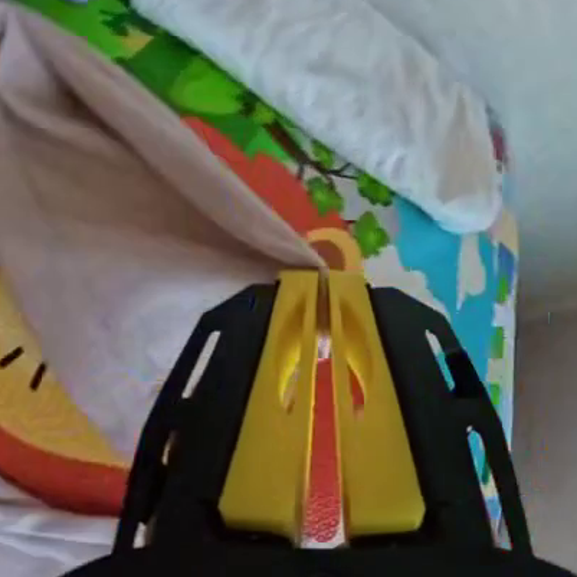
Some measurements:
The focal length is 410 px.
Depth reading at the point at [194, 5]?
The distance between the lens and the point at [194, 5] is 39.1 cm.
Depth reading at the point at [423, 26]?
The distance between the lens and the point at [423, 26] is 66.6 cm.
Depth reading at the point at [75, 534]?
The distance between the lens and the point at [75, 534] is 25.2 cm.
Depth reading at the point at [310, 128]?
The distance between the lens and the point at [310, 128] is 46.3 cm.
